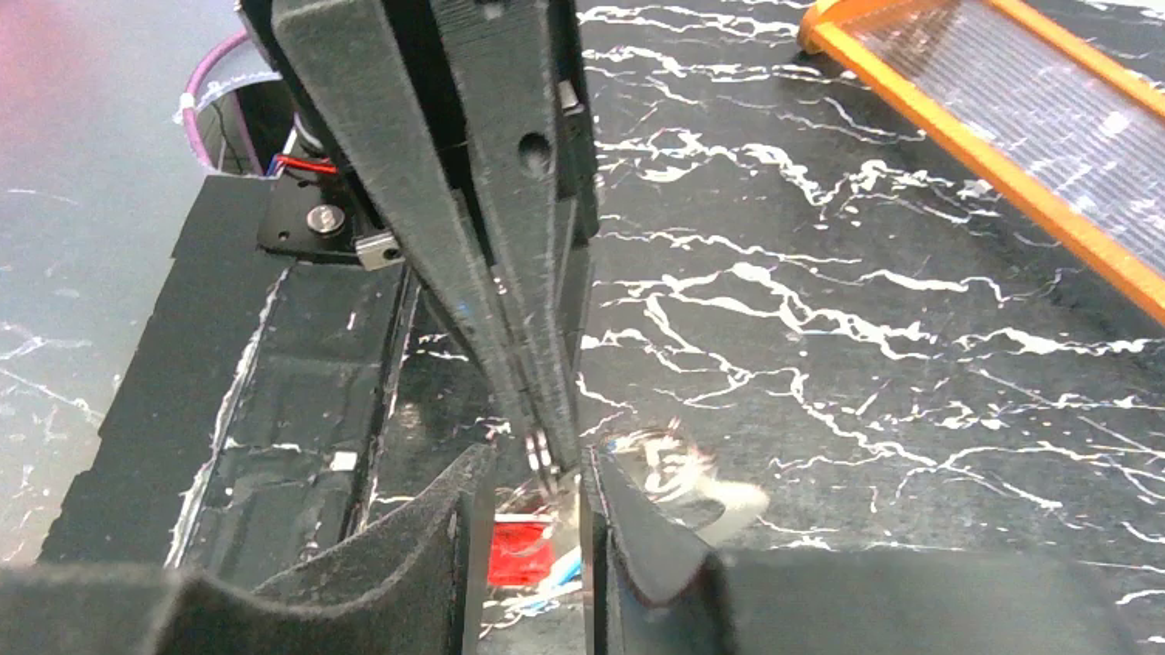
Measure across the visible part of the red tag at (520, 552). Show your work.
Actual span: about 2.7 cm
Edge pixels: (520, 524), (520, 586)
Apparent span = 586 - 524 = 62 px
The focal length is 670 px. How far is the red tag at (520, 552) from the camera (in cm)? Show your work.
Distance = focal length * actual span / apparent span = 670 * 2.7 / 62 = 29.2 cm
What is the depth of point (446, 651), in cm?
10.2
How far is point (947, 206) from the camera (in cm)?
42.8
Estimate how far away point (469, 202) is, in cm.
16.0
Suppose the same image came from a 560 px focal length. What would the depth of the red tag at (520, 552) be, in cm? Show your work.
Distance = focal length * actual span / apparent span = 560 * 2.7 / 62 = 24.4 cm
